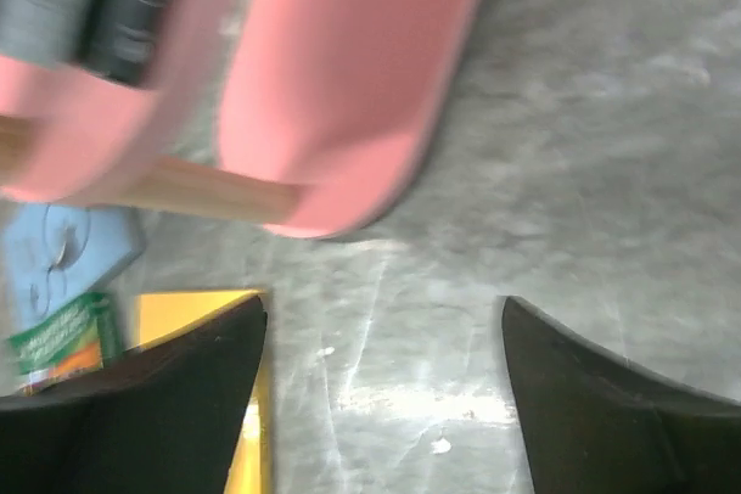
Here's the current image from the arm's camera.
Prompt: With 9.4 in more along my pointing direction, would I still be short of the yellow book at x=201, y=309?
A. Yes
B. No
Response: B.

